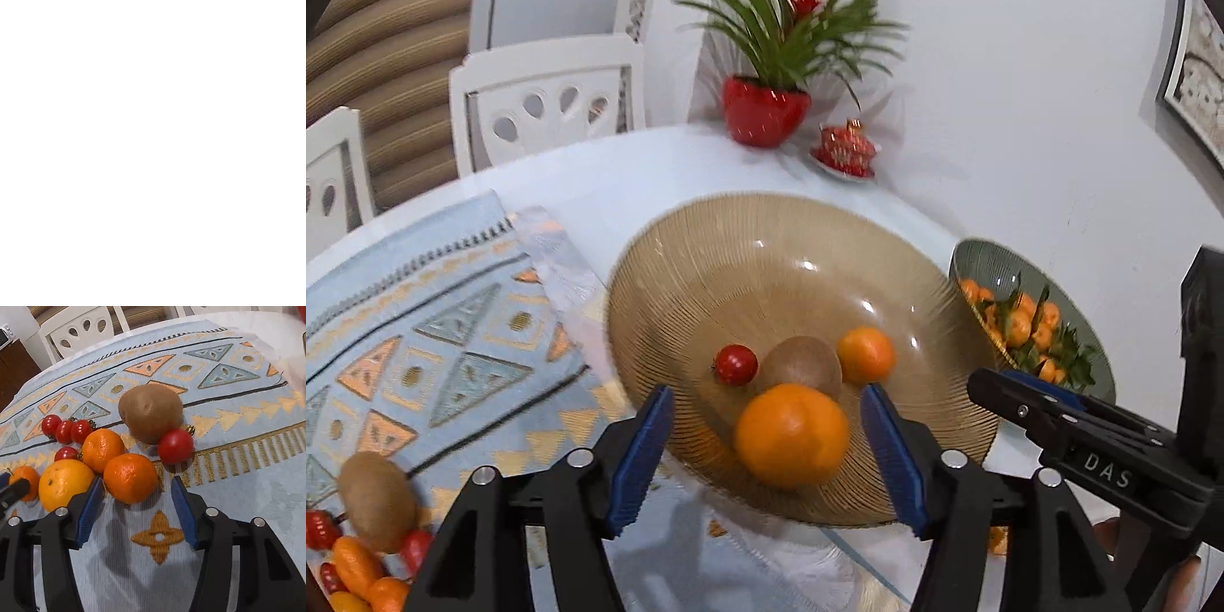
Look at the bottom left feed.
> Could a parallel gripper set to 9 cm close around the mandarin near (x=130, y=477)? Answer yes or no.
yes
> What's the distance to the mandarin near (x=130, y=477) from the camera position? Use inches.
4.5 in
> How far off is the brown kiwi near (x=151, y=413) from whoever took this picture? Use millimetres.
132 mm
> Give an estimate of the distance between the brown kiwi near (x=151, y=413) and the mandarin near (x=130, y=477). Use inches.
2.1 in
